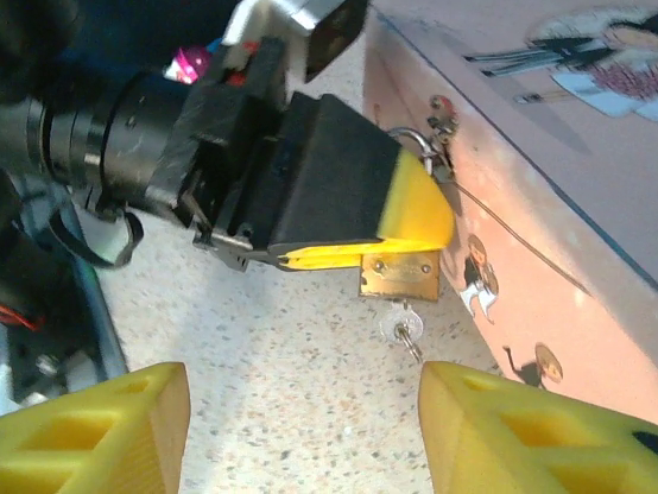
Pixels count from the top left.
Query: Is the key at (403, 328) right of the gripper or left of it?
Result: From the hand's current position, the key at (403, 328) is to the right.
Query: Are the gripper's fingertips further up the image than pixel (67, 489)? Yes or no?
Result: Yes.
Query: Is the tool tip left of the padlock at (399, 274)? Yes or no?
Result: yes
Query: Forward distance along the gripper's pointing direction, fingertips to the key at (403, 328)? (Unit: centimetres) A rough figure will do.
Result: The forward offset of the key at (403, 328) from the gripper's fingertips along the gripper's pointing direction is 7 centimetres.
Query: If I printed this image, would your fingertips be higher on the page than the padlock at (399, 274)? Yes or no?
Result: No.
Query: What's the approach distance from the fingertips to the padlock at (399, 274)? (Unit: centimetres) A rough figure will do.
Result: The remaining forward travel before the fingers are even with the padlock at (399, 274) is 8 centimetres.
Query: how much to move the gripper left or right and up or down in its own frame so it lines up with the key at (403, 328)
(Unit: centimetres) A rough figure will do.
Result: The in-plane displacement from the gripper axis to the key at (403, 328) amounts to 4 centimetres right and 4 centimetres down.
